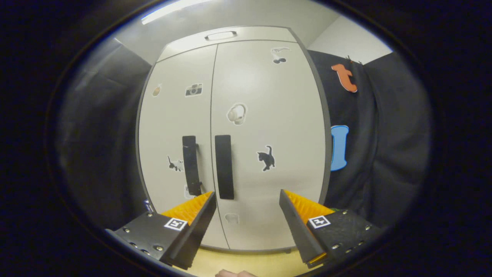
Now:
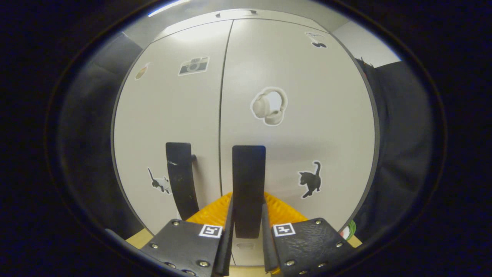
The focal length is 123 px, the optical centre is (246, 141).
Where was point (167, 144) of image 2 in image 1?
[183, 137]
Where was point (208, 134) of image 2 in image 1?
[204, 131]
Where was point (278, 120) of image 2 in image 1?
[242, 122]
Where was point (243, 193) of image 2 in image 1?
[221, 159]
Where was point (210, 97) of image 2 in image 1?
[205, 110]
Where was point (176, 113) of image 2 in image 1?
[186, 120]
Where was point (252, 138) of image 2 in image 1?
[228, 132]
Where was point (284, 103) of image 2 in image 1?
[245, 112]
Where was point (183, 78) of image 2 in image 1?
[188, 98]
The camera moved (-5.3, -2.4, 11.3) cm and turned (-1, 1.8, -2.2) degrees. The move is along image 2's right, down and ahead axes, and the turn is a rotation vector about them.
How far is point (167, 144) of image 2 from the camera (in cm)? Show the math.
Same point in image 1: (183, 137)
Lens distortion: too large to triangulate
Depth by eye: about 10.8 cm
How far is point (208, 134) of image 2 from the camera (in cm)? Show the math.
Same point in image 1: (204, 131)
Lens distortion: small
Corrected for the turn = (204, 131) rotated by (1, -1.8, 2.2) degrees = (200, 127)
Disparity in x = 200 - 208 = -8 px, too small to triangulate
Depth by eye: about 14.7 cm
